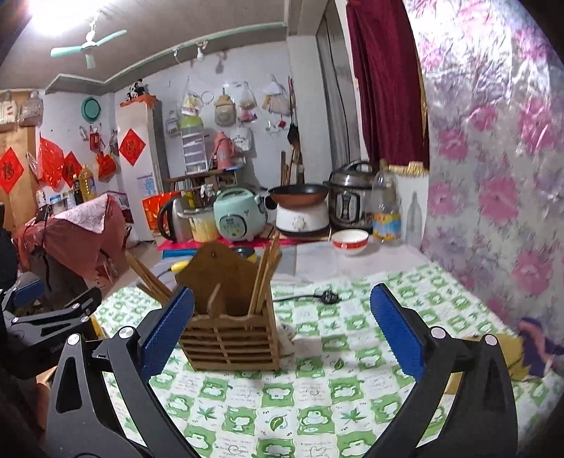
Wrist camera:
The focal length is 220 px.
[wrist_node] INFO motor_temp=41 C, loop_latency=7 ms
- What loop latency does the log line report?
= 7 ms
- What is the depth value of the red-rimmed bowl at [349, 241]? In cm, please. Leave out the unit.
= 63.8
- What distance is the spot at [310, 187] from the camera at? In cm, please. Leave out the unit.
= 95.5
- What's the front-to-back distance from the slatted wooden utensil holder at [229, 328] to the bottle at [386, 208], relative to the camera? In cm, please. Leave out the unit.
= 41.7
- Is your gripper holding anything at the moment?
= No, the gripper in front is open with nothing between its fingers.
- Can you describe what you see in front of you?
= I see a cluttered home kitchen with a wooden holder on a patterned tablecloth, cooking appliances and bottles behind it, and red decorations on the walls.
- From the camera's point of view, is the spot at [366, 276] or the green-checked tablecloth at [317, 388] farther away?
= spot at [366, 276]
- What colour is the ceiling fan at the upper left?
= The ceiling fan is pale green.
